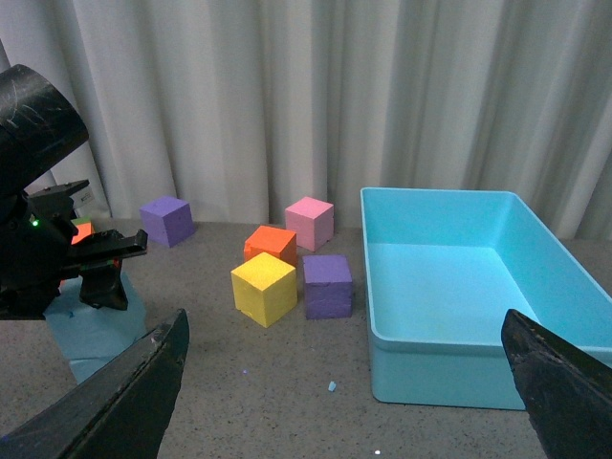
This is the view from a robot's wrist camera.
The forward offset of the block at (264, 282) from the gripper's fingertips along the gripper's pointing direction is 30 cm.
The left/right gap between the gripper fingers and the block at (264, 282) measures 6 cm to the left.
